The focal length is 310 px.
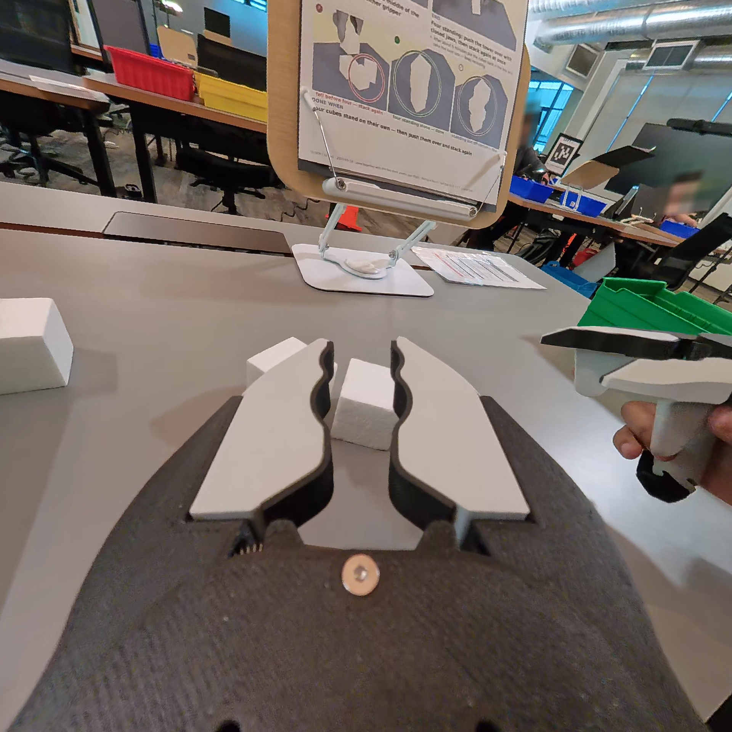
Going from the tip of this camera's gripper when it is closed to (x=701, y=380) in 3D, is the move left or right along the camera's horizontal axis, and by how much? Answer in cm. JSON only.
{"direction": "right", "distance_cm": 17.6}

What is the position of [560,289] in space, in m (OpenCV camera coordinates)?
(0.470, -0.184, 0.742)

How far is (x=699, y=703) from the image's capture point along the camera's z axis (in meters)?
0.17

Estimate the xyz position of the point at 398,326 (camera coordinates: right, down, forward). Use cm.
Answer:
(4.5, -5.3, 41.8)

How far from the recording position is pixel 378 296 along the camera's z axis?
0.48m

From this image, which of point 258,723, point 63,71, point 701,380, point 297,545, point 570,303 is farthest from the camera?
point 63,71

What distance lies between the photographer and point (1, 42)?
172.8cm

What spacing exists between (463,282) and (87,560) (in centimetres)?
62.6

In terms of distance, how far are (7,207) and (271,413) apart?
592 mm

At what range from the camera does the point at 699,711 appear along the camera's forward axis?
17.0 cm

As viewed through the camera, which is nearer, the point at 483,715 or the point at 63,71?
the point at 483,715

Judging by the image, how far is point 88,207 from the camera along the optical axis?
46.8cm

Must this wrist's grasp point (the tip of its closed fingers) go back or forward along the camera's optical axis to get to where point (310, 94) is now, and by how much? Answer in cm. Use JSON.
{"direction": "forward", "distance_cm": 17.7}

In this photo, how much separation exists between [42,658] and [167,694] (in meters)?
0.17

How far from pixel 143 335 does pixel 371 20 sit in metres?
0.40

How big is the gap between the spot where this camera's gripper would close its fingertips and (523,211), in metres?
2.66

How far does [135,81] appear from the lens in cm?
123.4

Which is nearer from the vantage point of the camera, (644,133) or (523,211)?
(523,211)

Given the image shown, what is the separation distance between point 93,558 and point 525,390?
0.41m

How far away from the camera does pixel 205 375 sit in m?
0.27

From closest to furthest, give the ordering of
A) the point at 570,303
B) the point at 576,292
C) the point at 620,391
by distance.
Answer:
the point at 620,391, the point at 570,303, the point at 576,292

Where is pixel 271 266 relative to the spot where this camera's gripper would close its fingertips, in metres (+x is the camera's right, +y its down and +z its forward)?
(-0.142, -0.140, 0.319)

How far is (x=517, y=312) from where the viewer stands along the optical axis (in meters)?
0.56

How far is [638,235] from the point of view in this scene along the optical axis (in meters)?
2.54

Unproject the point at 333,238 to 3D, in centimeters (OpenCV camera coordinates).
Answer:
(-6.6, -26.3, 63.1)

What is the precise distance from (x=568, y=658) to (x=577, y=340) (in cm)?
24.8

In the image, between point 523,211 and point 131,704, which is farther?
point 523,211
